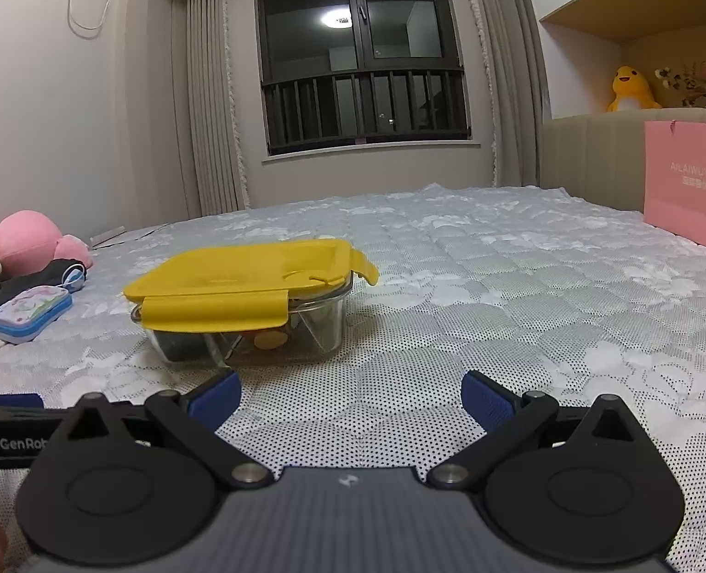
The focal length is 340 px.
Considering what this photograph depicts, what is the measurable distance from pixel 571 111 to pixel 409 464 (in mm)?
1743

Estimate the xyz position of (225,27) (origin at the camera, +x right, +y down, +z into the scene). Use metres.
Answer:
(-0.885, -1.824, 1.765)

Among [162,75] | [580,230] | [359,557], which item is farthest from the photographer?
[162,75]

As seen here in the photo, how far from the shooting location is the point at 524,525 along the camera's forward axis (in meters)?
0.039

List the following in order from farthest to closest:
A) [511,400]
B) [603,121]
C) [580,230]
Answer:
[603,121], [580,230], [511,400]

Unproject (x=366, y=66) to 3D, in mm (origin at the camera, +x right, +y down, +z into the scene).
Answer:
(92, -1497, 1979)

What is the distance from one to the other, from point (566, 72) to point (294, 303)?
5.781ft

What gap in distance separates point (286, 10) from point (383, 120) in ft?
3.724

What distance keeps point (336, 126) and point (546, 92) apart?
56.97 inches

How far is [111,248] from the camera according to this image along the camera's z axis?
1014mm

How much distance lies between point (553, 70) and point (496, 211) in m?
1.120

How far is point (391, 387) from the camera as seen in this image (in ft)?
0.709

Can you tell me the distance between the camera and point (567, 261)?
0.405 metres

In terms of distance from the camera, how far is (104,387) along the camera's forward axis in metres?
0.225

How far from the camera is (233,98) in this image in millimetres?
1971

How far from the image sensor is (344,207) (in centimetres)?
104.8

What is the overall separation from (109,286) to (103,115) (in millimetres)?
1240

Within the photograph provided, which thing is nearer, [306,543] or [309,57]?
[306,543]

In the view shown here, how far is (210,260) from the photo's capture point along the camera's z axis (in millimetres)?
334

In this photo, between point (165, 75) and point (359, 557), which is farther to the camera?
point (165, 75)

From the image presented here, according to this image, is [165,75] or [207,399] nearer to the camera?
[207,399]

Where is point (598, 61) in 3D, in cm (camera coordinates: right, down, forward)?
(123.2, -113.9, 109.5)

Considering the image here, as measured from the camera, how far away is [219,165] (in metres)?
2.045
